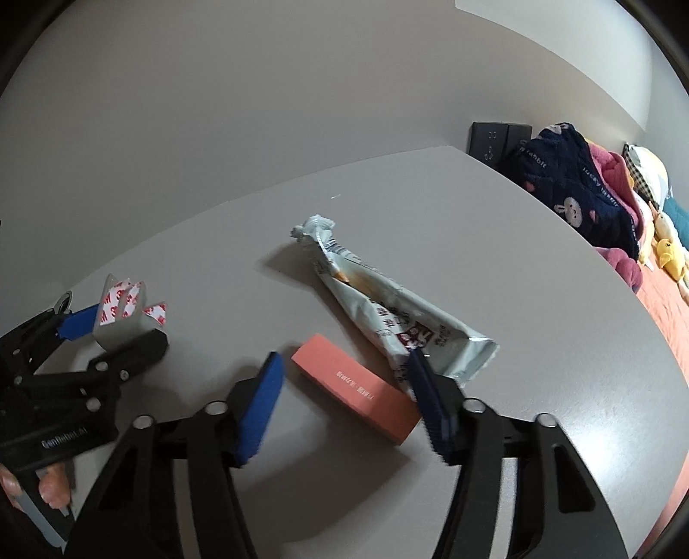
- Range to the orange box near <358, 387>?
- I'd say 11.0 cm.
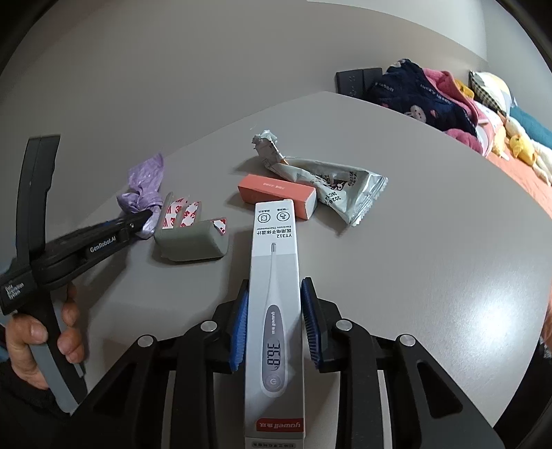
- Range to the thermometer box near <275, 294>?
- I'd say 10.2 cm.
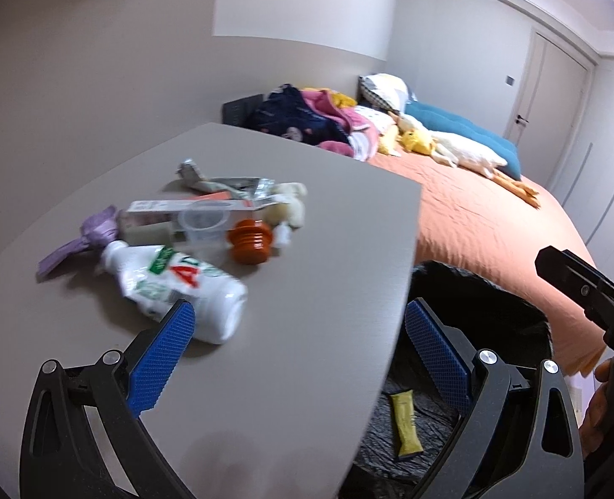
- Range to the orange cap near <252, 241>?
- I'd say 23.3 cm.
